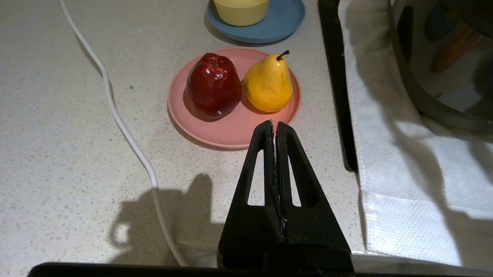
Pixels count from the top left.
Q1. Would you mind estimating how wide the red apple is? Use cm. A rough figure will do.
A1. The red apple has a width of 7 cm.

